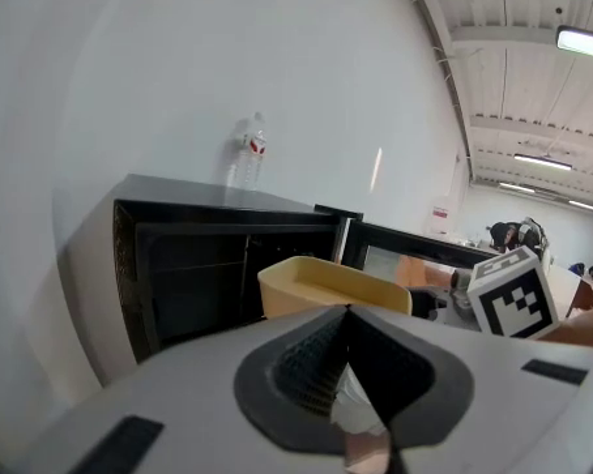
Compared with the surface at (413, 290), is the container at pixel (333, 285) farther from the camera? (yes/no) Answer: Yes
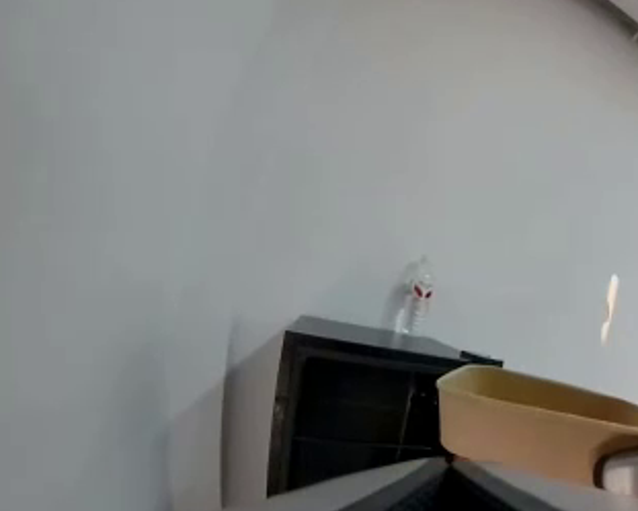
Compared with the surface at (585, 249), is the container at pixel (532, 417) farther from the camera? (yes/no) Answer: No
